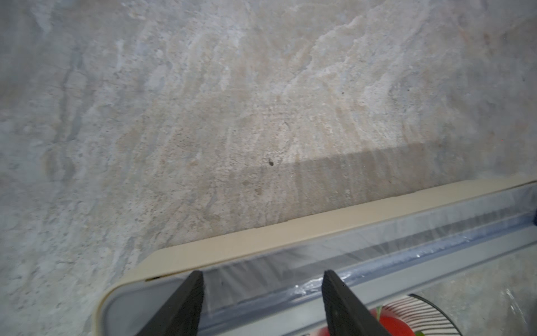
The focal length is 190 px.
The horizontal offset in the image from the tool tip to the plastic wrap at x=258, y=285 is 0.003 m left.
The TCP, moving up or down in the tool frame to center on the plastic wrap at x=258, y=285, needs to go 0.007 m down.
